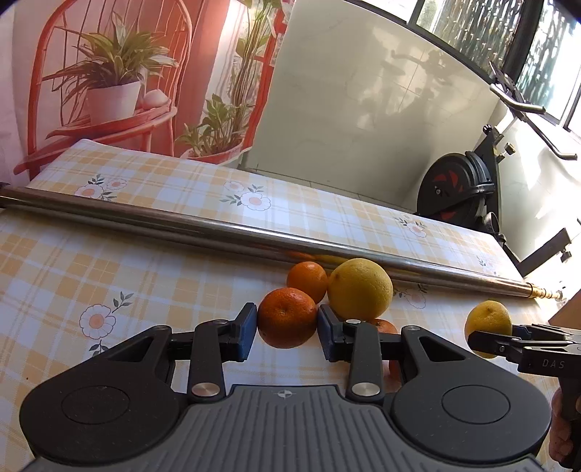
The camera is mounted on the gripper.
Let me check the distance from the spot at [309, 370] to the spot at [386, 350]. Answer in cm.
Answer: About 11.8 centimetres
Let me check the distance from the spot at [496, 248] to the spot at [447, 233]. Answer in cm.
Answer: About 18.4 centimetres
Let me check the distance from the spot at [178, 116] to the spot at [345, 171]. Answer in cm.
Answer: About 97.7 centimetres
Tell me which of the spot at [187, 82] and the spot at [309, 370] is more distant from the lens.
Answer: The spot at [187, 82]
